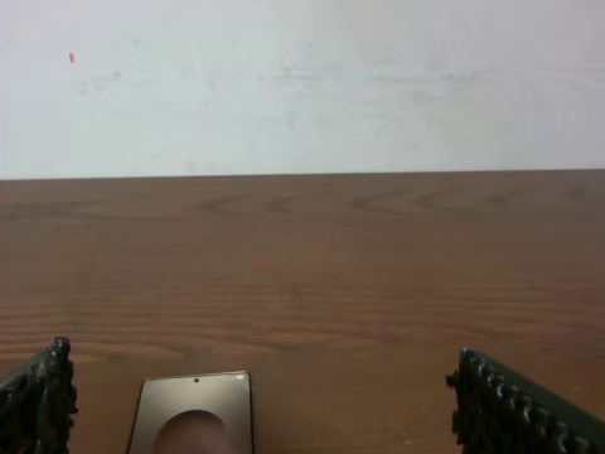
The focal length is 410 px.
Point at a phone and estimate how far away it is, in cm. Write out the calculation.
Location: (194, 407)
Edge pixels: (136, 412), (252, 412)
Size in the image = 252 − 136 = 116 px
Real size ≈ 7.7 cm
Distance = focal length × real size / size in the image = 410 × 7.7 / 116 = 27.2 cm
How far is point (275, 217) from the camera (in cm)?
51.0
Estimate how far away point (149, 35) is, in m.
0.520
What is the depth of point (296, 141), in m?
0.612
